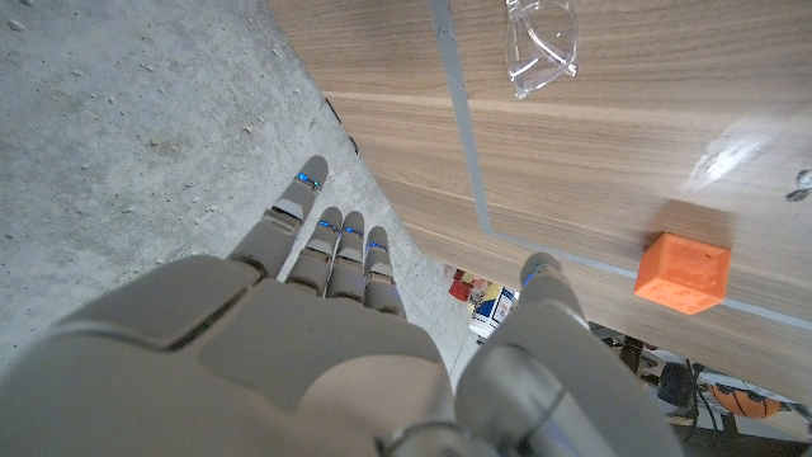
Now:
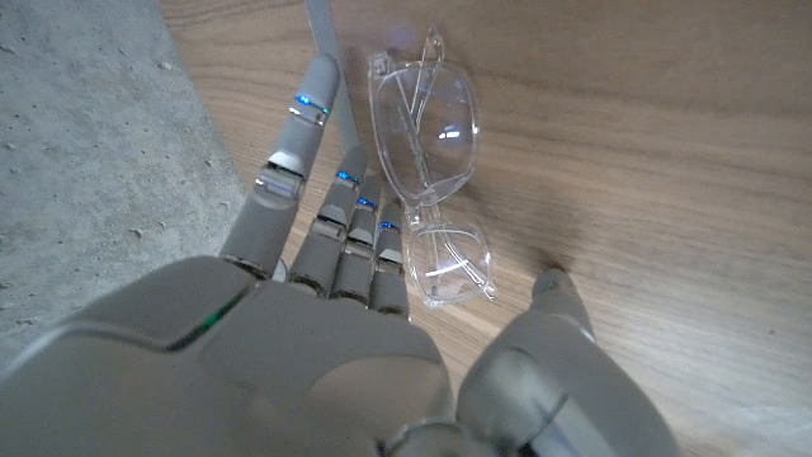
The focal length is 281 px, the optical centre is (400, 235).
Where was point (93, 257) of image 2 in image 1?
[228, 155]
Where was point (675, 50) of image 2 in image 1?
out of view
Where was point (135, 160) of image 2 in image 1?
[225, 62]
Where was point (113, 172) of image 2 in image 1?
[216, 76]
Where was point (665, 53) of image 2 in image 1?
out of view
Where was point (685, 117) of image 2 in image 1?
out of view
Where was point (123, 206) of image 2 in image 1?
[232, 107]
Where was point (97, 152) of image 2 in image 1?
[200, 60]
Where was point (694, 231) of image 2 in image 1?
out of view
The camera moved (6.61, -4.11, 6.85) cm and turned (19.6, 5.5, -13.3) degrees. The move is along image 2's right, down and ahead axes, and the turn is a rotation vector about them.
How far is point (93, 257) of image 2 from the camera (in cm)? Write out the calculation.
Same point in image 1: (228, 155)
Lens distortion: small
Without the rotation = (228, 155) rotated by (-19.6, -5.5, 13.3) degrees = (213, 210)
Shift in x = 213 − 93 = 120 px
Pixels from centre = 213 − 400 = -187 px
Depth = (focal length × move right − pixels from centre × move ahead) / shift = (281 × 6.61 − (-187) × 6.85) / 120 = (1857.41 − (-1280.95)) / 120 = 3138.36 / 120 = 26.2 cm
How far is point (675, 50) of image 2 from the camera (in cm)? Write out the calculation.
Same point in image 1: out of view, so can't triangulate
Depth ≈ 8.4 cm
